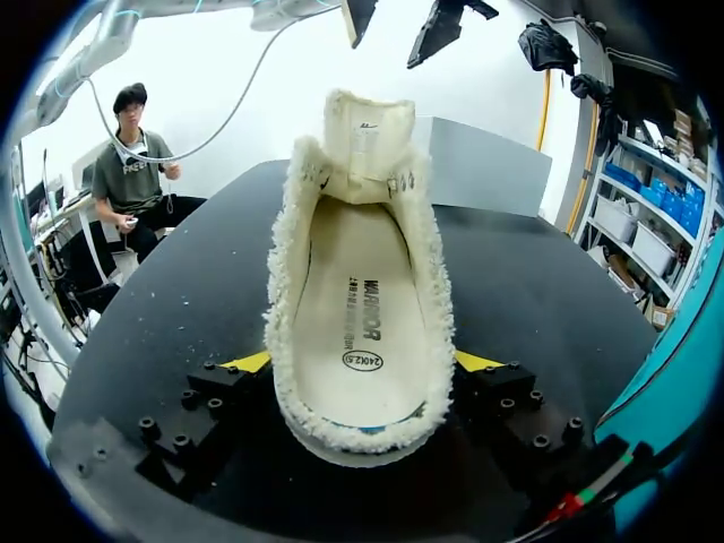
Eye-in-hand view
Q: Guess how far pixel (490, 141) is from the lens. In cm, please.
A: 30.9 centimeters.
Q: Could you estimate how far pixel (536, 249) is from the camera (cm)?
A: 27.5 centimeters.
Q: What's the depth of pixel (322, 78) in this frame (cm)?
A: 108.3 centimeters.
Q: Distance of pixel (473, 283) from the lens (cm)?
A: 19.7 centimeters.
